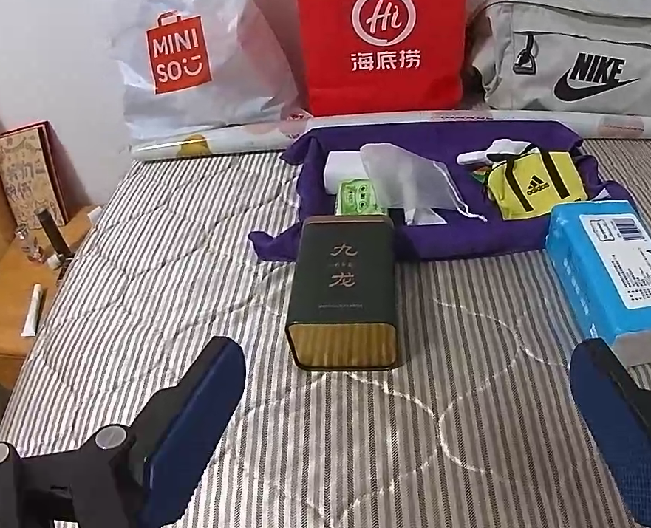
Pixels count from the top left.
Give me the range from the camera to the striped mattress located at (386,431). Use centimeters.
Roughly 31.5 centimeters.
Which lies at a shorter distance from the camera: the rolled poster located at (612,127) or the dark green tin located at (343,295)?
The dark green tin.
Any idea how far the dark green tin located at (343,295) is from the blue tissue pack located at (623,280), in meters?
Roughly 0.221 meters.
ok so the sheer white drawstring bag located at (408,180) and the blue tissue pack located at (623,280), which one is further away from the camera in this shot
The sheer white drawstring bag.
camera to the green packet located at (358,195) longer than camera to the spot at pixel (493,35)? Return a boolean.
False
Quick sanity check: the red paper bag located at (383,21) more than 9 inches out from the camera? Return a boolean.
True
